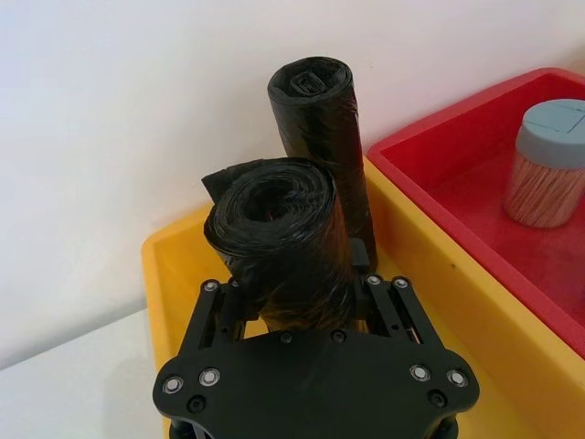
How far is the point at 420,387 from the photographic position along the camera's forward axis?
0.320ft

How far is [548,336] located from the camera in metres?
0.15

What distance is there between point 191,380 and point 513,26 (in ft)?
1.10

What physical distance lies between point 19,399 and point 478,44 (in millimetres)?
447

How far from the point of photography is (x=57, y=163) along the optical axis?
0.723ft

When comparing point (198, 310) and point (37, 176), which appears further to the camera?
point (37, 176)

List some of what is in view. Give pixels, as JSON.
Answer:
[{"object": "black rolled-up plastic garbage bag", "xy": [275, 220]}]

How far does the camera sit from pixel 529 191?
25.7cm

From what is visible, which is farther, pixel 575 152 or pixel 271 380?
pixel 575 152

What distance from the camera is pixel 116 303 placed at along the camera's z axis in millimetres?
308

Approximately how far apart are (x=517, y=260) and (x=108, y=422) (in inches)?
12.48

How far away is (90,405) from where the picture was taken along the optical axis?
259 mm

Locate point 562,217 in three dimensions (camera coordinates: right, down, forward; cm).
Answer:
(20.1, -0.2, 26.4)

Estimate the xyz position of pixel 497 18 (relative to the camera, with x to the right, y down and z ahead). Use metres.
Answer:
(0.156, -0.153, 0.270)

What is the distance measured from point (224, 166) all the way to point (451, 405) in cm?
21.1

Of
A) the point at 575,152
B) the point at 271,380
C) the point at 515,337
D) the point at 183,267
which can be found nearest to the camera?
the point at 271,380

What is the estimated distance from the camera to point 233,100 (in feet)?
0.77

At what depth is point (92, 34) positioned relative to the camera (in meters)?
0.19
